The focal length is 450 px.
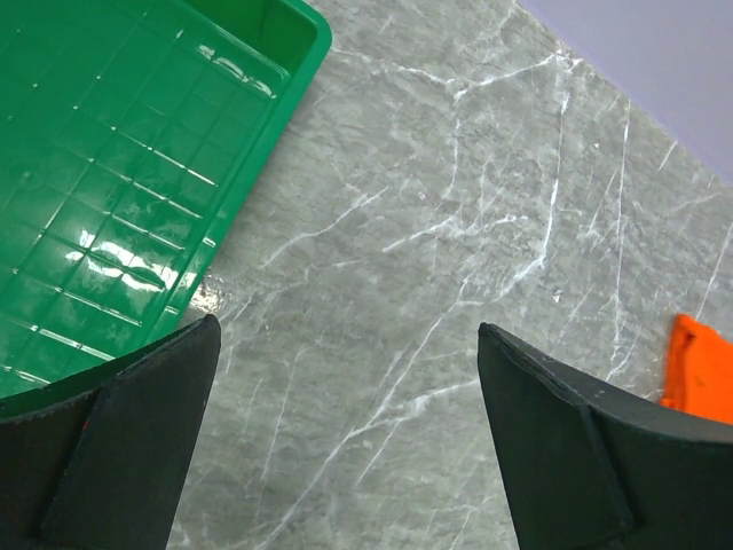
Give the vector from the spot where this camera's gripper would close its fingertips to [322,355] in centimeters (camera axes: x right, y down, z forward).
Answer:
(-2.7, 4.2, 19.5)

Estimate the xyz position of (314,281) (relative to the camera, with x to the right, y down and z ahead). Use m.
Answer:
(-0.039, 0.003, 0.350)

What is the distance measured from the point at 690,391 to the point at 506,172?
330 mm

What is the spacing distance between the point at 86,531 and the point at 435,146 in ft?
1.29

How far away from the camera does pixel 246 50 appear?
35.0 cm

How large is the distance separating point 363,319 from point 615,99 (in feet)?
1.40

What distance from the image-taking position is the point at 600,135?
51.4cm

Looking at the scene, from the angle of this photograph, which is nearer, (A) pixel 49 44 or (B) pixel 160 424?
(B) pixel 160 424

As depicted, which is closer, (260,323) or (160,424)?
(160,424)

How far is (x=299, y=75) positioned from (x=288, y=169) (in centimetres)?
7.5

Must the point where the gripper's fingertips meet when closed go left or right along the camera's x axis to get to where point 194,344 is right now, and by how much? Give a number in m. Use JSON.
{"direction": "left", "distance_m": 0.043}

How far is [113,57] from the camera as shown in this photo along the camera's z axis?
1.023 ft

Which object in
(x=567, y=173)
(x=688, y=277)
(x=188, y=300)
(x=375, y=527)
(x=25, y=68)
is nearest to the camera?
(x=188, y=300)

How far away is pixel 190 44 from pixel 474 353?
0.34 m

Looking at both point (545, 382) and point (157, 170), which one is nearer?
point (545, 382)

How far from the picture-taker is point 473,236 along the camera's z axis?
16.48 inches

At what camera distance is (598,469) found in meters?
0.07

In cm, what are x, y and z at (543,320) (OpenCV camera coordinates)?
(17.5, 4.2, 43.9)

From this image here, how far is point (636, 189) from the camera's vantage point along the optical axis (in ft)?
1.73

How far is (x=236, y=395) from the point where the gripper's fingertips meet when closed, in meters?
0.20

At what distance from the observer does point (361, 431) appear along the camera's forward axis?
348mm

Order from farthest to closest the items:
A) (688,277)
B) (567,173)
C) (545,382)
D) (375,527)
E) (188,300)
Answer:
1. (688,277)
2. (567,173)
3. (375,527)
4. (188,300)
5. (545,382)

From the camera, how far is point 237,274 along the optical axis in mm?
327

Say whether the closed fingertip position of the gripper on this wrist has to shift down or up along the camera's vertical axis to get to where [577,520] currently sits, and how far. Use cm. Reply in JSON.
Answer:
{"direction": "down", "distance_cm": 2.6}

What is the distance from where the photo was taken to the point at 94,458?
8.2 centimetres

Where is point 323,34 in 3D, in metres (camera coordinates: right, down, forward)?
(-0.029, -0.170, 0.312)

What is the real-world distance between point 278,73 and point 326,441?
29.0 cm
